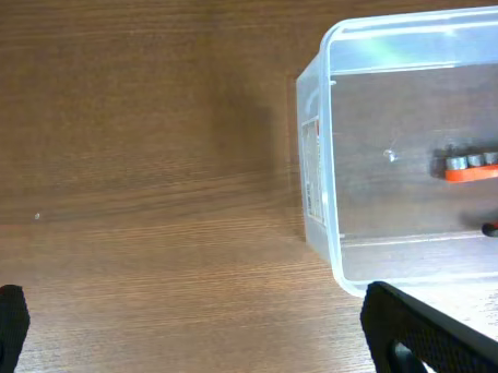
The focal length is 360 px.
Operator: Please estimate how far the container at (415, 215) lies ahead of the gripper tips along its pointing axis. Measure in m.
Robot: 0.212 m
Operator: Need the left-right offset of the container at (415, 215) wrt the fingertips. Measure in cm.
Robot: right: 20.5 cm
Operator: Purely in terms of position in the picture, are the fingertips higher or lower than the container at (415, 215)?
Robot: lower
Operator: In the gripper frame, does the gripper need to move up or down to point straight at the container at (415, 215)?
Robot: down
